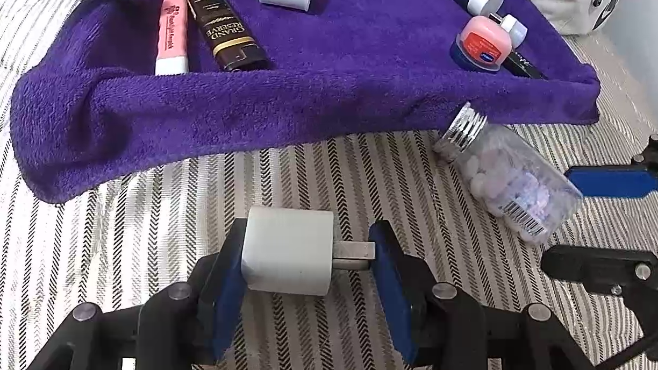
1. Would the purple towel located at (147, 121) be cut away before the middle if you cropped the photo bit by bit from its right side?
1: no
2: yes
1
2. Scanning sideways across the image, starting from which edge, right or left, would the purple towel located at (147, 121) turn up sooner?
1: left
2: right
1
